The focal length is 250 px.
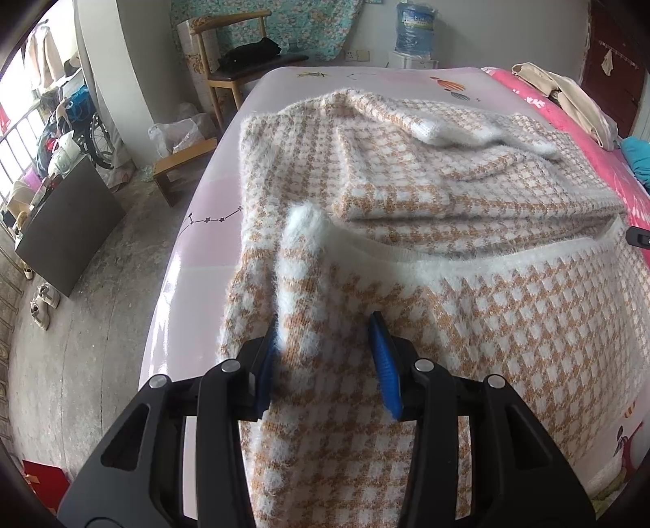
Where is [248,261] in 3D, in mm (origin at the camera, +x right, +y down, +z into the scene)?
(-40, 1, 124)

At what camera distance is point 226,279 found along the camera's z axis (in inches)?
6.17

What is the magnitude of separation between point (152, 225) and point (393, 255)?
3.555ft

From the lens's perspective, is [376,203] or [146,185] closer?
[376,203]

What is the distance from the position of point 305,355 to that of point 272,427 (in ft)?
0.11

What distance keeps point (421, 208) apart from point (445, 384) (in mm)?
101

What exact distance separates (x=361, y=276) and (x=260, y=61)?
3.972 ft

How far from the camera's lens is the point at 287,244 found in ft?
0.37

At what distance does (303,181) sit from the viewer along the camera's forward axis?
17.4 centimetres

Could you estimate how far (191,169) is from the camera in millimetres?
910

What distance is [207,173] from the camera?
9.06 inches

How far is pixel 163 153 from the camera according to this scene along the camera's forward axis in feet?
3.40

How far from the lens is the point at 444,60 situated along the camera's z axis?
1243mm

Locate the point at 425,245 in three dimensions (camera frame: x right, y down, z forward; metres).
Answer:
(0.057, -0.008, 0.136)

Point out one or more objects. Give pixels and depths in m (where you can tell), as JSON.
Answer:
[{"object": "wooden chair", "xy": [232, 22]}, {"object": "fuzzy houndstooth sweater", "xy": [406, 195], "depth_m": 0.137}]

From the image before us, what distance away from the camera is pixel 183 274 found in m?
0.16

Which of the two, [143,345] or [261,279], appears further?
[143,345]

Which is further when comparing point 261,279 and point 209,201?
point 209,201
